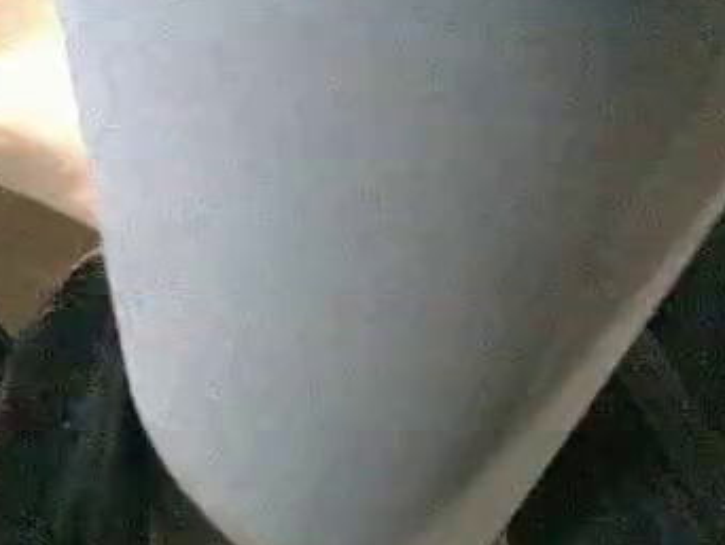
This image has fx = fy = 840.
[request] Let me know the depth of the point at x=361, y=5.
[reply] 41mm.
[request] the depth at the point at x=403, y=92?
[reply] 43mm.
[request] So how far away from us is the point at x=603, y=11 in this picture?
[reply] 41mm.
